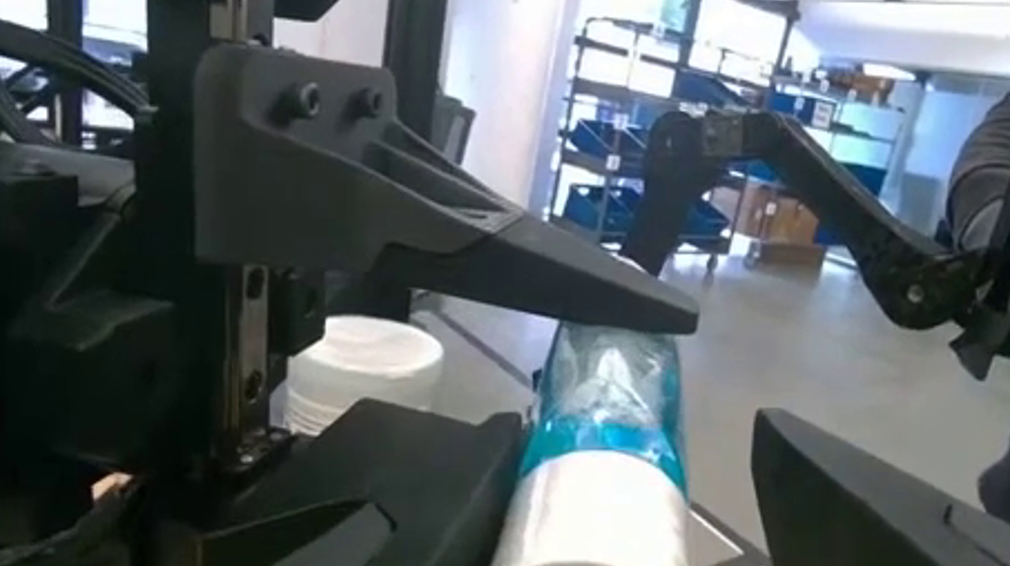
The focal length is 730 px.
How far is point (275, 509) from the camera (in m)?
0.12
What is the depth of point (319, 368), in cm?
46.8
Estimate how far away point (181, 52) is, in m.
0.11
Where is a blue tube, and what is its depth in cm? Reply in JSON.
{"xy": [609, 386], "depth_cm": 9.6}
